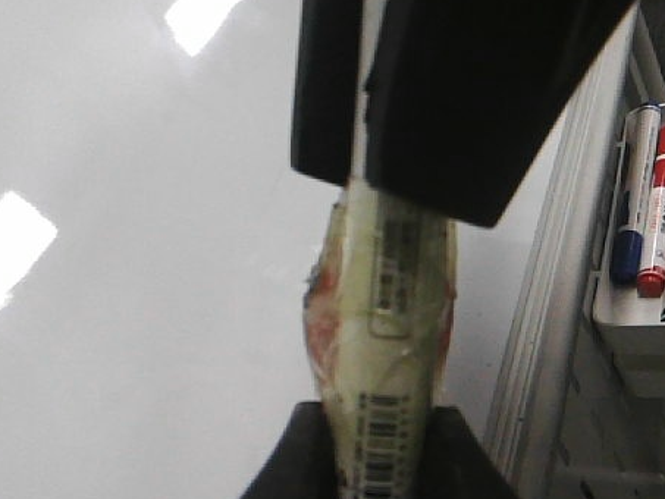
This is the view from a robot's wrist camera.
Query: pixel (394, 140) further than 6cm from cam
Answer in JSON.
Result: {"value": true}
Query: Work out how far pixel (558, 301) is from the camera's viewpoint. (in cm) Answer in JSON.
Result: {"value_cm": 22.7}
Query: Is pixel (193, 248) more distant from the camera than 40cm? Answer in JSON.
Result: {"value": false}
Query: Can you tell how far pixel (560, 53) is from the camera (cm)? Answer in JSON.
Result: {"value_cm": 9.0}
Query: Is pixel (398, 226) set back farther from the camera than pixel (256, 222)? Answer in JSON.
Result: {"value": false}
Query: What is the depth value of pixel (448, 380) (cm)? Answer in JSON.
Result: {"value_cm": 20.9}
